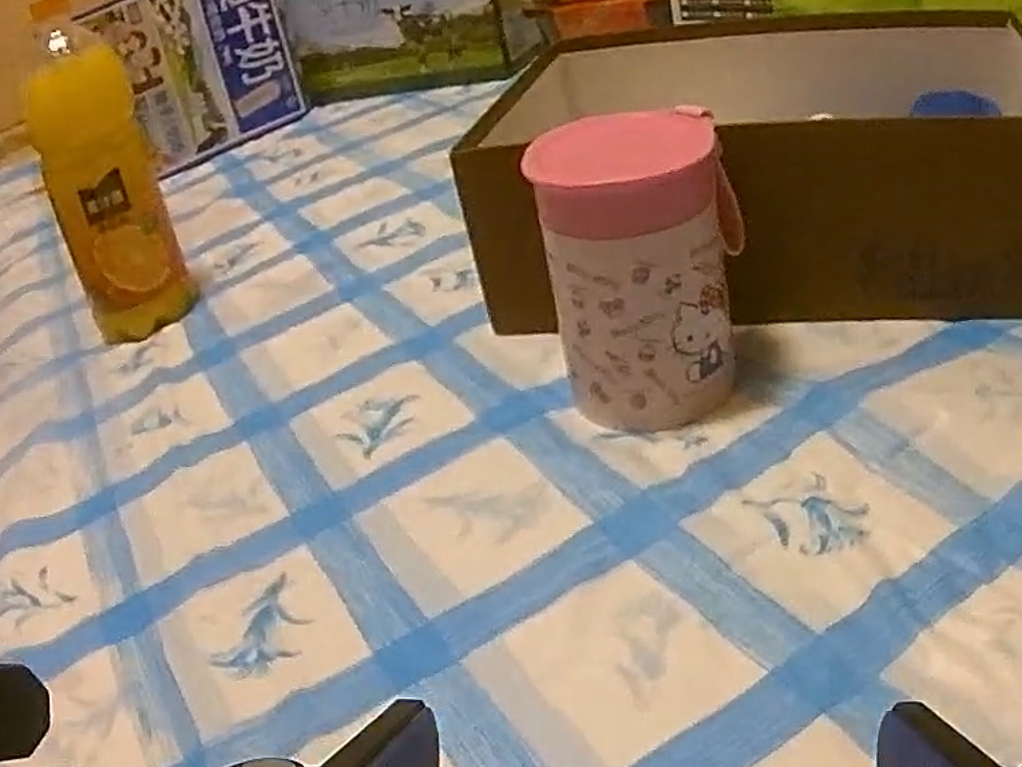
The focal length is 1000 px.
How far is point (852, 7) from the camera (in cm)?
73.5
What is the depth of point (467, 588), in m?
0.403
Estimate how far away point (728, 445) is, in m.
0.450
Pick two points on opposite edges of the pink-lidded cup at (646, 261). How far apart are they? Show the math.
Physical size ≈ 15.3 cm
Edge pixels: (612, 112), (685, 426)
Apparent size = √((685 - 612)² + (426 - 112)²) = 322 px
